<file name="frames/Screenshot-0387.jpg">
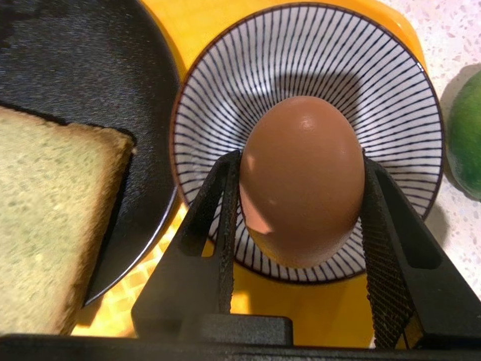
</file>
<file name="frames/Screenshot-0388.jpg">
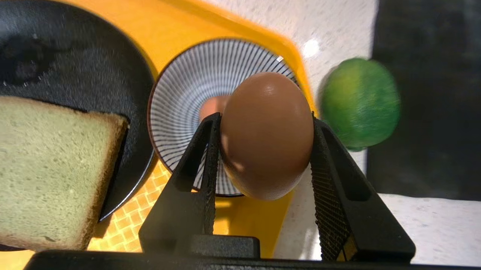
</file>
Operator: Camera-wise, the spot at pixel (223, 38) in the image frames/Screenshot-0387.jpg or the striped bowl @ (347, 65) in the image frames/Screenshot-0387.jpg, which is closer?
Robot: spot at pixel (223, 38) in the image frames/Screenshot-0387.jpg
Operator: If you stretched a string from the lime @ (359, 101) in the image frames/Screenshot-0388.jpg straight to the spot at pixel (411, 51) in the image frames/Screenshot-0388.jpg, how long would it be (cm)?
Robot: 15.1
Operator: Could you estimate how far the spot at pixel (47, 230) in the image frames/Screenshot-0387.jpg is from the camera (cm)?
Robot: 15.2
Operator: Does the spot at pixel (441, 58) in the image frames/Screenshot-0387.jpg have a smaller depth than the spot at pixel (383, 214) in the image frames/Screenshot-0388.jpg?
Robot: No
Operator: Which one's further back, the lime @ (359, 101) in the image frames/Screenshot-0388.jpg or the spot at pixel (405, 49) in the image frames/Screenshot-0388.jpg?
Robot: spot at pixel (405, 49) in the image frames/Screenshot-0388.jpg
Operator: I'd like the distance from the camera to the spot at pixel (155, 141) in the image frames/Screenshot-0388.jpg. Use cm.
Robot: 16.3
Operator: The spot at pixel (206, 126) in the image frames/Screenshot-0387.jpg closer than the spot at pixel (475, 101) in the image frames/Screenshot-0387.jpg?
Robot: Yes
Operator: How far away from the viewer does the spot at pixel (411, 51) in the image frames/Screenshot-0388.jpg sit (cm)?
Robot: 28.7
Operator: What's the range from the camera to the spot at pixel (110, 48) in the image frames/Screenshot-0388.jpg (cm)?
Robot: 20.9
